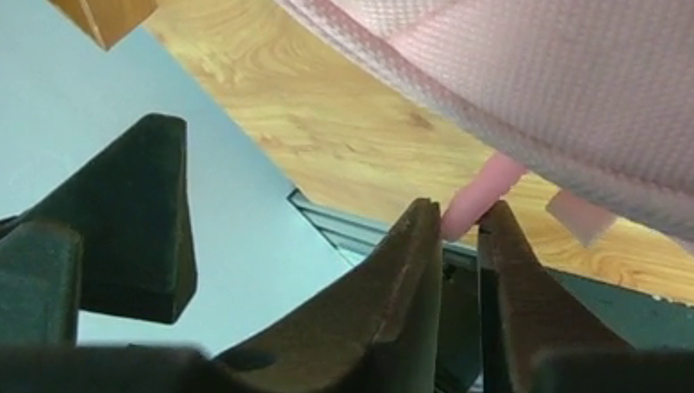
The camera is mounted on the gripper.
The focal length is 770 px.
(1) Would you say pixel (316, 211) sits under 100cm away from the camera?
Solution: Yep.
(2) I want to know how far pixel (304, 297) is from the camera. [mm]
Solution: 828
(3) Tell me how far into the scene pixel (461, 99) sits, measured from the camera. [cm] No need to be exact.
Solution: 9
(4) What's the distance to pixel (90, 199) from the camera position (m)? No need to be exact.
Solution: 0.27
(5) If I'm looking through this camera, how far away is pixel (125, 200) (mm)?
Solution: 266
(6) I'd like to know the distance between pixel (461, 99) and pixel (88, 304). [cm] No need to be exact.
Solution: 23
